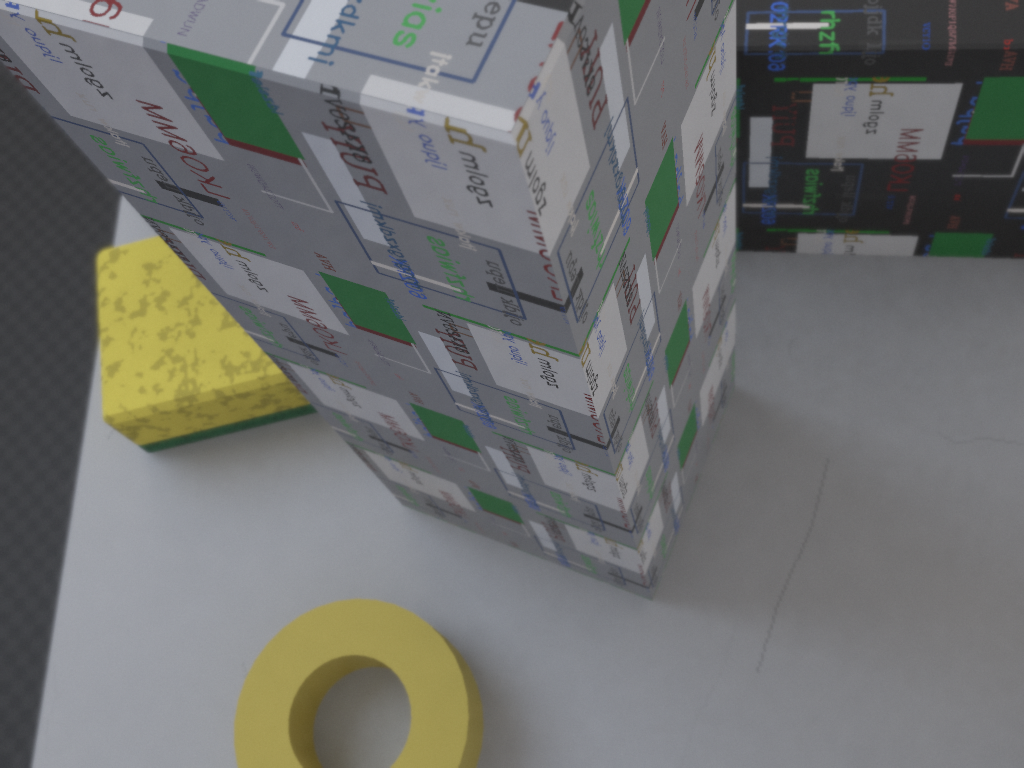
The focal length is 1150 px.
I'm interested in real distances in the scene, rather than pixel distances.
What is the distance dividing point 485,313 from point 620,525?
0.095 meters

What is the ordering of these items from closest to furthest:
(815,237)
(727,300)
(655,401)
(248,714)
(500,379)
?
(500,379) → (655,401) → (727,300) → (248,714) → (815,237)

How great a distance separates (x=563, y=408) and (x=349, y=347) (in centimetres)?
4.2

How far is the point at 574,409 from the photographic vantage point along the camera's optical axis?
18.2 cm

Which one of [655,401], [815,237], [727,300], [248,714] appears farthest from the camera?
[815,237]

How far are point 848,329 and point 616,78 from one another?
0.677ft

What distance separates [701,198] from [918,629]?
0.146 m

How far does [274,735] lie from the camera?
0.289 meters

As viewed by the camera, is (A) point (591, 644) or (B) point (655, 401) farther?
(A) point (591, 644)

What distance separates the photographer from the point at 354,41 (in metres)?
0.121

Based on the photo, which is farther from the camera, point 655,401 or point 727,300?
point 727,300

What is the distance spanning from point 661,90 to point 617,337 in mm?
39

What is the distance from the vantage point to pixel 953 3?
25.0 cm

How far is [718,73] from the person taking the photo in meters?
0.185

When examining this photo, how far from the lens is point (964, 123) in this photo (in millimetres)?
270

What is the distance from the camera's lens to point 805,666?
0.291 m

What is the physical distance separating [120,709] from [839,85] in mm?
249

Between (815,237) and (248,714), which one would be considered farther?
(815,237)

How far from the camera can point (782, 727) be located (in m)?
0.287

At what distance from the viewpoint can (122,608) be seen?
0.330 m

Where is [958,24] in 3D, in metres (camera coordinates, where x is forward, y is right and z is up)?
(0.248, 0.096, 0.078)

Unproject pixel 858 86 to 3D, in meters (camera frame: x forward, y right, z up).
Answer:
(0.262, 0.079, 0.068)

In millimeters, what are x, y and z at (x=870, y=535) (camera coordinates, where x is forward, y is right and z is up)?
(301, 94, -40)
